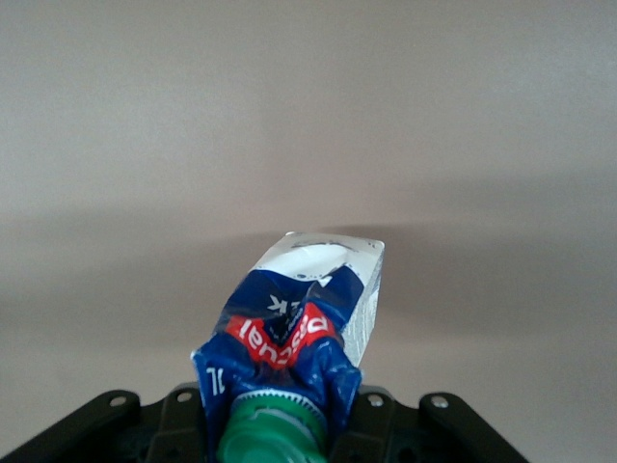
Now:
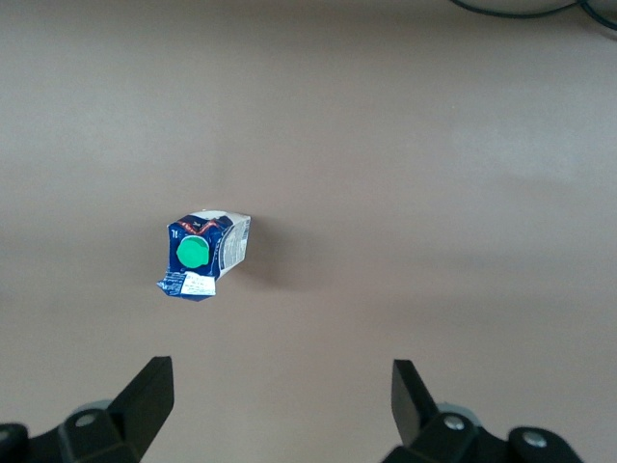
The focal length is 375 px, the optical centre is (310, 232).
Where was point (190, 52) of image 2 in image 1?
out of view
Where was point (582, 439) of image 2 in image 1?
out of view
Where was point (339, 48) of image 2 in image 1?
out of view
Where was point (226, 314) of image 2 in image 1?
hidden
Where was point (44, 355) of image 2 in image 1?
hidden
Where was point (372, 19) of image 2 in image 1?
out of view
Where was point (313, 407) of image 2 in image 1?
out of view
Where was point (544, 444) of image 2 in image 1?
on the gripper
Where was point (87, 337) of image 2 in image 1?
hidden
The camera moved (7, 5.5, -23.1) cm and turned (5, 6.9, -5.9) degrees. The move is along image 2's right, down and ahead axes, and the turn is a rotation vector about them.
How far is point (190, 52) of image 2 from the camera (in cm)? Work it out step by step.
In image 1: out of view, so can't triangulate
Estimated depth ~ 54.3 cm
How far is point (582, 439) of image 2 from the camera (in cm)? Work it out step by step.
In image 1: out of view, so can't triangulate
Estimated depth ~ 64.6 cm
